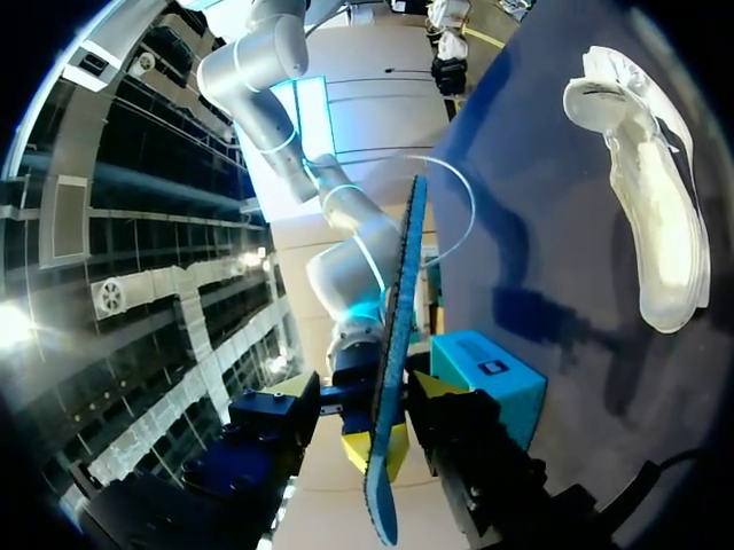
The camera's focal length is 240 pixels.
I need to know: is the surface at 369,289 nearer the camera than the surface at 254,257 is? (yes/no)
yes
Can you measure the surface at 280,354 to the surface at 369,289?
6.29 m
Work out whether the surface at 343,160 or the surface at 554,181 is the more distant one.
the surface at 343,160
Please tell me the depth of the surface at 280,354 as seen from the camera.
5.92 m
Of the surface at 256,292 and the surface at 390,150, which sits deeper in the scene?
the surface at 256,292
